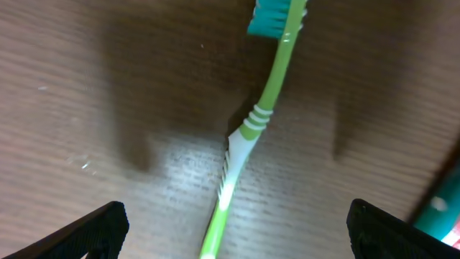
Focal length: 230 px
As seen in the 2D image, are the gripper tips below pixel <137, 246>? no
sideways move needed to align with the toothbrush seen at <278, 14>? right by 1.8 centimeters
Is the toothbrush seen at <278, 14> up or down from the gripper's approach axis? up
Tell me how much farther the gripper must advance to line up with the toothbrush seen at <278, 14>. 2.4 centimeters
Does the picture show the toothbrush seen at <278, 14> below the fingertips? no
